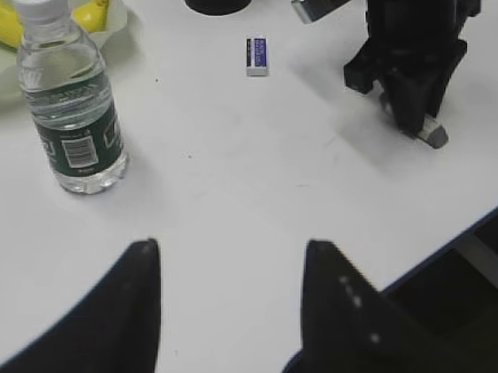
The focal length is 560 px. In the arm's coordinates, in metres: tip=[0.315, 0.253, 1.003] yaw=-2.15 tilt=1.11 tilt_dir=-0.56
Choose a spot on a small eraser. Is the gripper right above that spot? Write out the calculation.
Small eraser: pixel (256, 55)
Going straight down, the gripper lands: below the image
Gap right in the image: about 0.026 m
Gap up in the image: about 0.360 m
Image right, in the arm's axes = (cos(yaw), sin(yaw)) = (cos(-2.15), sin(-2.15)) = (-0.547, -0.837)
Image up, in the arm's axes = (-sin(yaw), cos(yaw)) = (0.837, -0.547)
Move = gap right * image right + gap up * image up = 0.026 * (-0.547, -0.837) + 0.360 * (0.837, -0.547) = (0.287, -0.219) m
Target = tip + move = (0.315, 0.253) + (0.287, -0.219) = (0.602, 0.034) m
Length of the move = sqrt(0.287^2 + (-0.219)^2) = 0.361 m
Lined up (within 0.02 m)? 0.361 >= 0.02, so no
